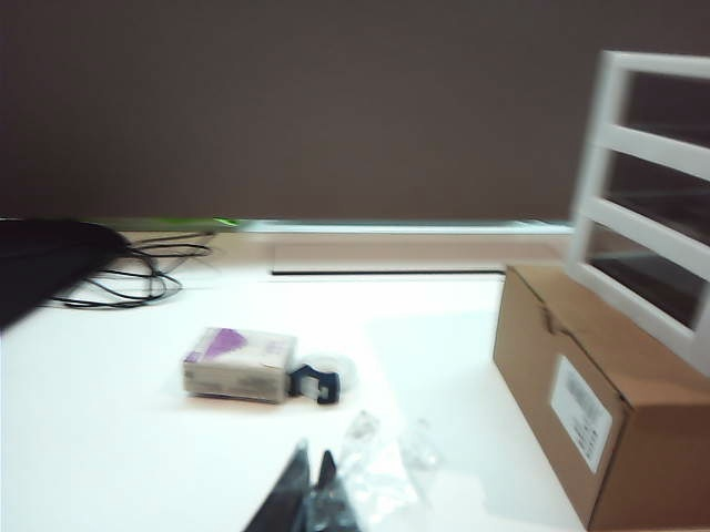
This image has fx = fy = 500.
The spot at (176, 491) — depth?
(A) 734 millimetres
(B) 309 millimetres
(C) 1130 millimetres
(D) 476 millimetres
(B)
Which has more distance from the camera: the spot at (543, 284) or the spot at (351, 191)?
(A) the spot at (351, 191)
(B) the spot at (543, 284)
(A)
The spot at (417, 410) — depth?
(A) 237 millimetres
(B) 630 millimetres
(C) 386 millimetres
(C)
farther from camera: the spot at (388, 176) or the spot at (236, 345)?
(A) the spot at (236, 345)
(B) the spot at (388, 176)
(B)
